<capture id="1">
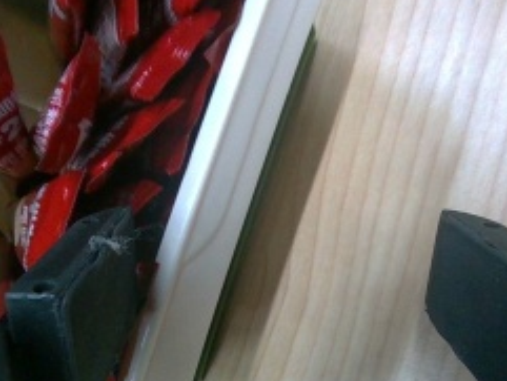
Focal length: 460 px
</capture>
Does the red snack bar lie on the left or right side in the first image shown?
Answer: left
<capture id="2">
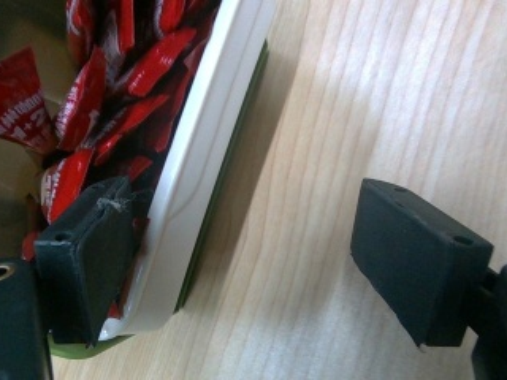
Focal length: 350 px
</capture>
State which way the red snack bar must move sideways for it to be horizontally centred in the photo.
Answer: right
